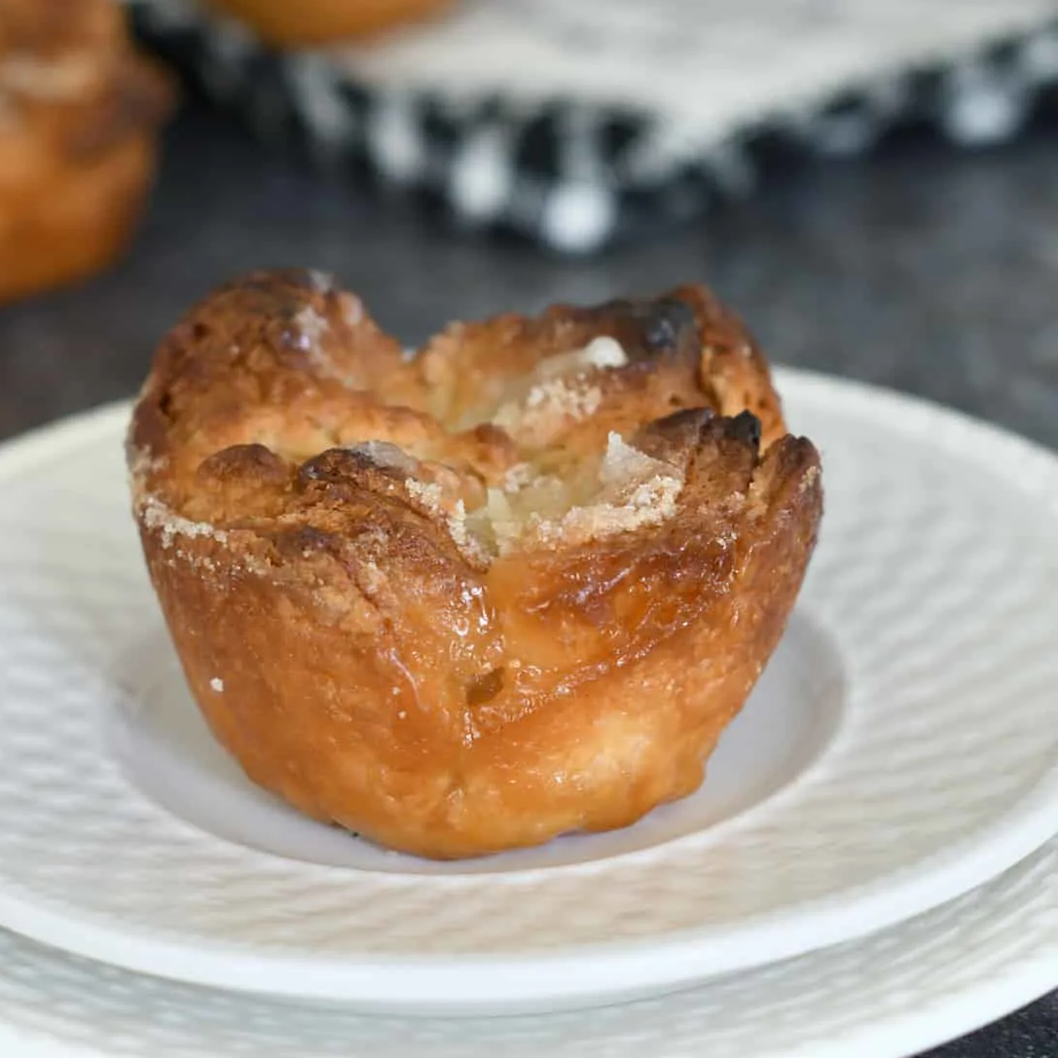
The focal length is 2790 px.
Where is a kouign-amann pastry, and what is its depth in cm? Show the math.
Position in the image: (469, 552)
Opposite edges: (137, 520), (796, 585)
Span in the image = √((796 − 137)² + (585 − 520)²) = 662 px
Actual span ≈ 7.7 cm
Distance from the camera = focal length × actual span ÷ span in the image = 2790 × 7.7 ÷ 662 = 32.5 cm
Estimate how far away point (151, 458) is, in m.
0.342
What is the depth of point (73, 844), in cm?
31.3
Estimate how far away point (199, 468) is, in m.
0.334
